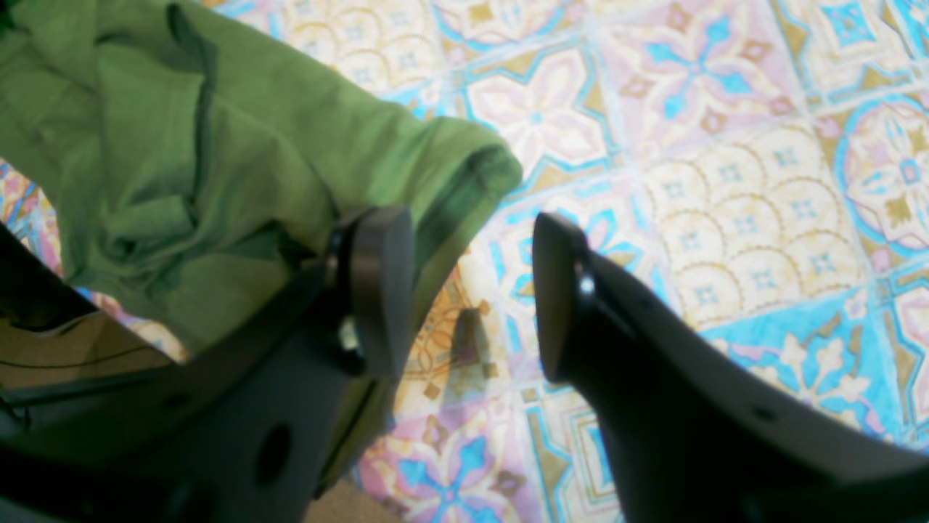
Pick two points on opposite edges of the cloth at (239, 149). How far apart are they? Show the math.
Actual span ≈ 16.0 cm
Edges: (165, 324), (284, 45)
Apparent span = √((284 − 165)² + (324 − 45)²) = 303 px
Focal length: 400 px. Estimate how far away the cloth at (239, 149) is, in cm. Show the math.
Distance = focal length × actual span ÷ apparent span = 400 × 16.0 ÷ 303 = 21.1 cm
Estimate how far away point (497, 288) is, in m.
0.21
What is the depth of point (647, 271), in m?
0.21
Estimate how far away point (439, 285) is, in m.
0.22
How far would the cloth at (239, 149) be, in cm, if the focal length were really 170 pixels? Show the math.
Distance = focal length × actual span ÷ apparent span = 170 × 16.0 ÷ 303 = 9.0 cm
